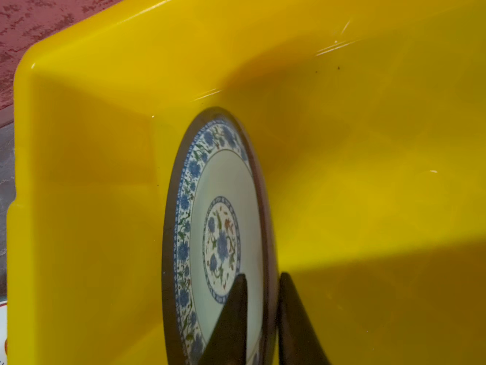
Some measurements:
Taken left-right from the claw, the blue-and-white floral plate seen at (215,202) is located 2.2 centimetres left.
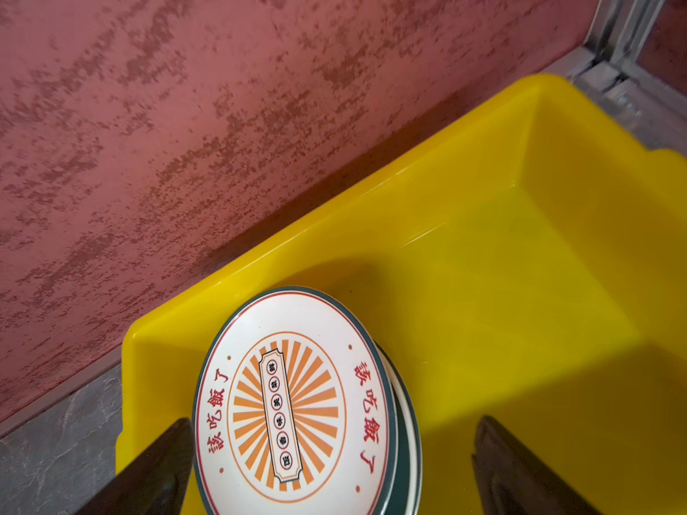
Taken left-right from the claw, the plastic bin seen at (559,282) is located 17.4 centimetres right.
